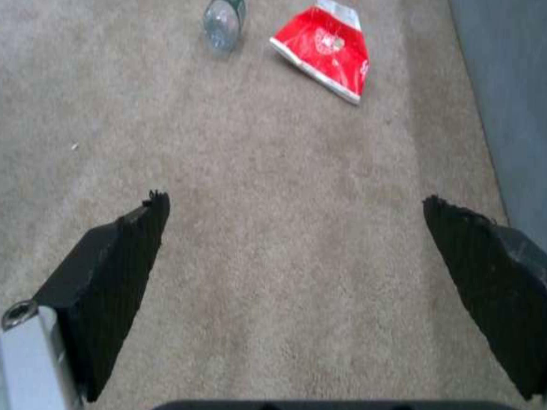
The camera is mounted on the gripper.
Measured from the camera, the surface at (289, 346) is 28.5 centimeters away.
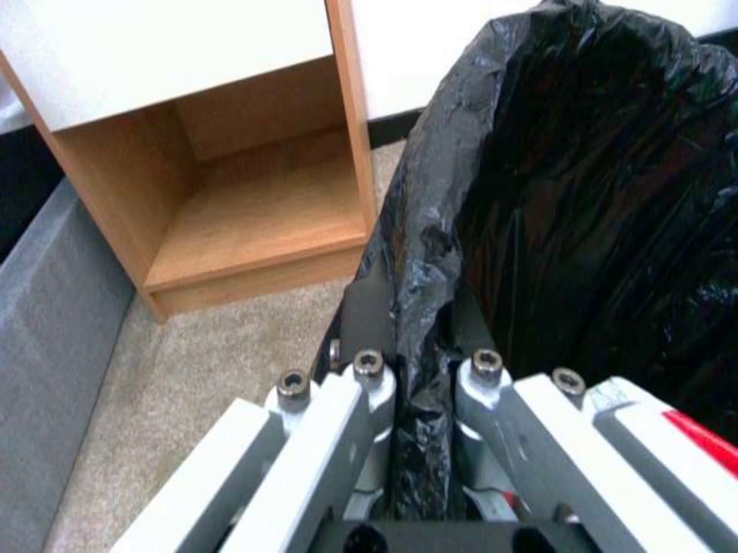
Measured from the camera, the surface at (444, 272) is 9.8 centimeters away.
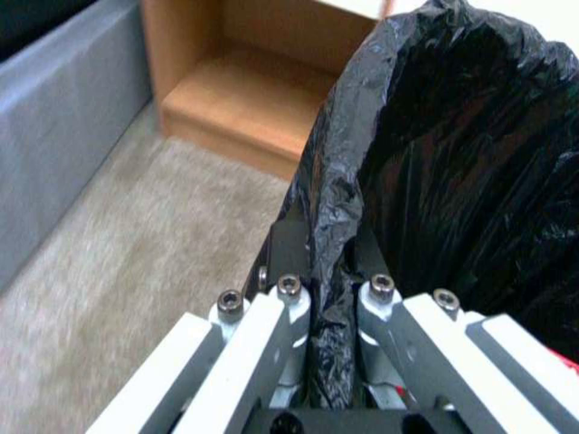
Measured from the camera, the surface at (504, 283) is 21.6 centimeters away.
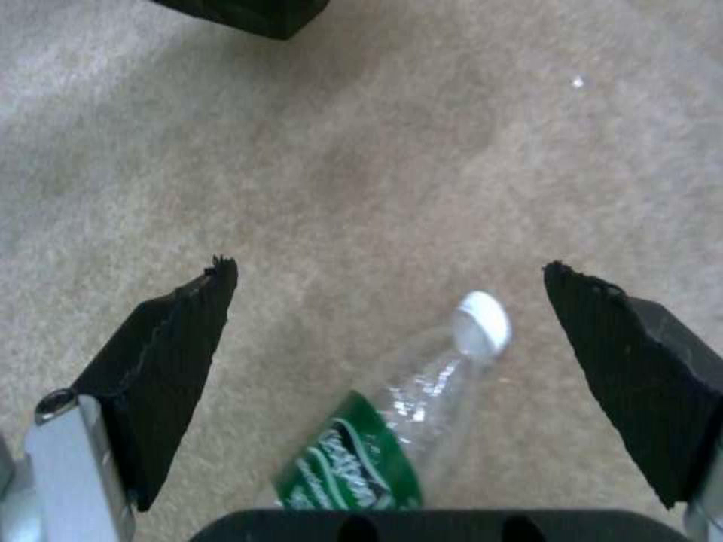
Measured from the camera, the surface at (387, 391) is 17.7 centimeters away.
